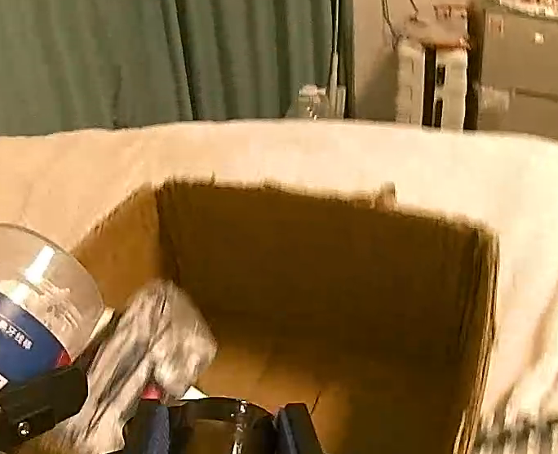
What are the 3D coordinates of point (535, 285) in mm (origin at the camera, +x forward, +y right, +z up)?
(463, 262, -52)

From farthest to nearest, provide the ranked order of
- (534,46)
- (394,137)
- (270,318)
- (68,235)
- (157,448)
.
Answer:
(534,46), (394,137), (68,235), (270,318), (157,448)

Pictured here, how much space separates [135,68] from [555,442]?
2109 millimetres

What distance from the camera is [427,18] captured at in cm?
198.2

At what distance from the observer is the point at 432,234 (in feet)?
1.10

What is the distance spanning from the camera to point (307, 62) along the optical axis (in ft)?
7.14

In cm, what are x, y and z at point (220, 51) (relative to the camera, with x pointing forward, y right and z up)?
(220.7, -25.0, 80.7)

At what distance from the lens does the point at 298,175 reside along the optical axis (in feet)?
1.98

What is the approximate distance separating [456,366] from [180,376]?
0.746ft

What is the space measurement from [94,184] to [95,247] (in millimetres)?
311

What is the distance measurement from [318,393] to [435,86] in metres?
1.69

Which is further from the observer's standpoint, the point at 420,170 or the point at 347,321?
the point at 420,170

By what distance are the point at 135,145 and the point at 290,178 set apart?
25.3cm

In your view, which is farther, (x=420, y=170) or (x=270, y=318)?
(x=420, y=170)

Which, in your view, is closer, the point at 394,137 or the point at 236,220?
the point at 236,220

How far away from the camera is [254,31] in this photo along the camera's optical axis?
2.14 m

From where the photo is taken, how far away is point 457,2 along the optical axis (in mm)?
1947

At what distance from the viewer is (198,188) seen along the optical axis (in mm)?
391

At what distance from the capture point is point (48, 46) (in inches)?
60.12

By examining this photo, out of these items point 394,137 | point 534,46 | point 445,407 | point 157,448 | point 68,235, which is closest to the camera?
point 157,448

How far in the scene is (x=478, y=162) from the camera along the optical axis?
610mm

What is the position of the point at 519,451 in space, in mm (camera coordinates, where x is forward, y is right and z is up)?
(308, 178, -154)

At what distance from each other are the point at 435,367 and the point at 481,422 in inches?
2.52
